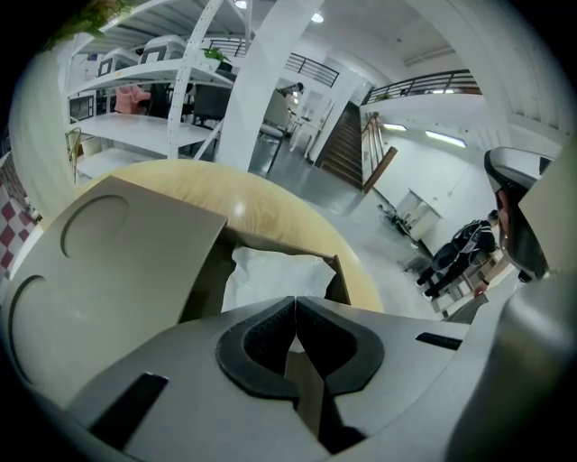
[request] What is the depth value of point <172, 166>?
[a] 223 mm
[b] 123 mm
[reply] [a] 223 mm
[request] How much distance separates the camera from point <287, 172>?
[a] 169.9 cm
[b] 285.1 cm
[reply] [a] 169.9 cm
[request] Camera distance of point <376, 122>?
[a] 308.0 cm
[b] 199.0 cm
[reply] [a] 308.0 cm
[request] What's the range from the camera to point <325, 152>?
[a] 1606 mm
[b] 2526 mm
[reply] [b] 2526 mm
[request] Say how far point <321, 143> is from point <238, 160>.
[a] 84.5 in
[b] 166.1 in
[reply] [a] 84.5 in
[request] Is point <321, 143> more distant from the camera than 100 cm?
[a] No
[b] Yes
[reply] [b] Yes
